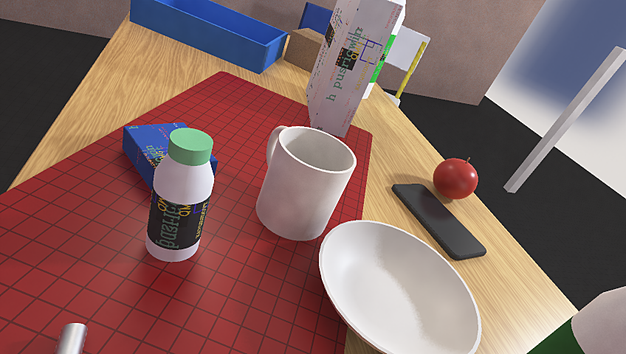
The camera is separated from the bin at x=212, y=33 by 0.697 m.
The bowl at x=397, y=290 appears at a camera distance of 0.355 m.
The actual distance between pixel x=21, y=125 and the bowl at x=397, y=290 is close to 1.867 m.
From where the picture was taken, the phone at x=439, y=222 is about 0.483 m away.
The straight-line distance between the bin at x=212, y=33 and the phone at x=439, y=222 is 0.546 m.
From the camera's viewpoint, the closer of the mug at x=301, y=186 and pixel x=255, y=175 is the mug at x=301, y=186.
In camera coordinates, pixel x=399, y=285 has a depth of 0.361 m.
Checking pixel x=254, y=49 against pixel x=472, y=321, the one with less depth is pixel x=472, y=321.
